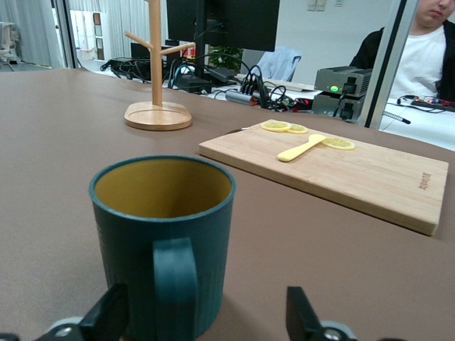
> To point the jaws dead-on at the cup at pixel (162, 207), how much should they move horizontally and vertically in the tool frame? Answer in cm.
Left: 3.6 cm, up: 4.5 cm
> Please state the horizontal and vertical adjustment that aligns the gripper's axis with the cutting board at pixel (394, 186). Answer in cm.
Right: 22.6 cm, up: 4.7 cm
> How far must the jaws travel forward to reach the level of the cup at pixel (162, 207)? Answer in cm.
6.1 cm
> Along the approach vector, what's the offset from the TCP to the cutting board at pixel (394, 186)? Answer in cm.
22.8 cm
